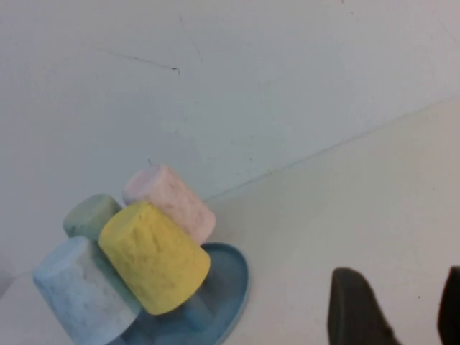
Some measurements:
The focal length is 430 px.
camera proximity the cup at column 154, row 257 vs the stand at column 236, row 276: cup
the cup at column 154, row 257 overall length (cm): 10.2
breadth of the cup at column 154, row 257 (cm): 6.8
